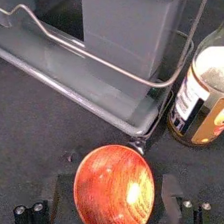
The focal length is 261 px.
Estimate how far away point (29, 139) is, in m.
0.238
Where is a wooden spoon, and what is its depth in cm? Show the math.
Location: (113, 186)
Edge pixels: (73, 197), (154, 184)
Span in the image = sqrt((154 - 73)^2 + (197 - 184)^2) = 82 px
Actual span: about 6.0 cm
Distance = focal length * actual span / span in the image = 261 * 6.0 / 82 = 19.1 cm
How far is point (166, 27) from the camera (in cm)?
15.8
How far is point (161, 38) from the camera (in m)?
0.162
